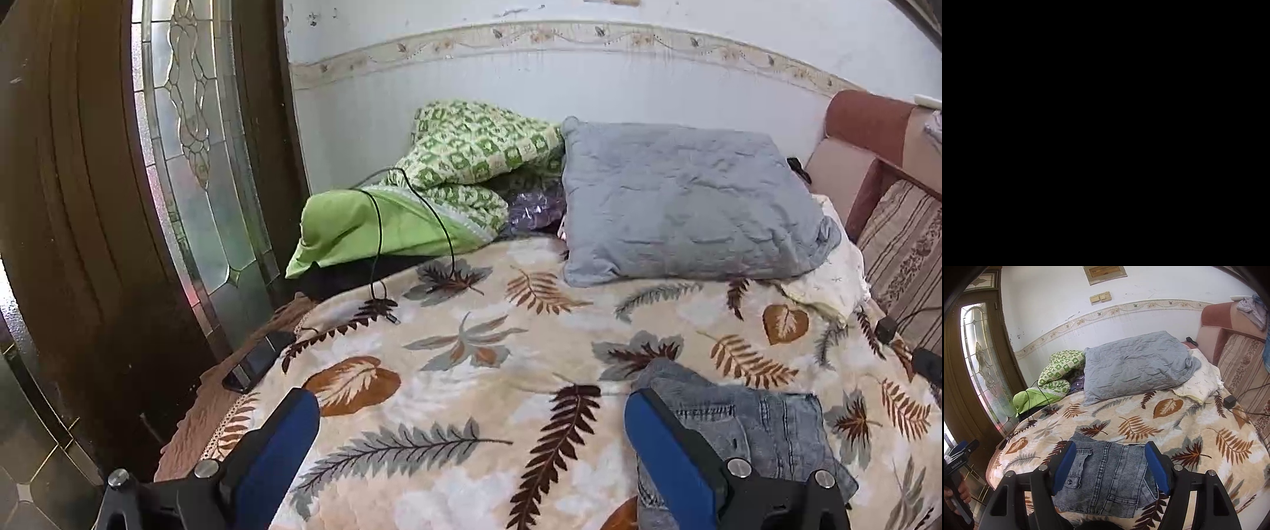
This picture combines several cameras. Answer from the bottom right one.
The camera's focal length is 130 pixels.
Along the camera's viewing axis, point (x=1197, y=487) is 5 cm out.
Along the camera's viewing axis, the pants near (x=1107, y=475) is 26 cm out.
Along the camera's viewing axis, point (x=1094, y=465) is 28 cm out.
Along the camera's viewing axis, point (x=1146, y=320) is 78 cm out.
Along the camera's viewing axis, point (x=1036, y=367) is 115 cm out.
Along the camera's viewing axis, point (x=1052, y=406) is 76 cm out.
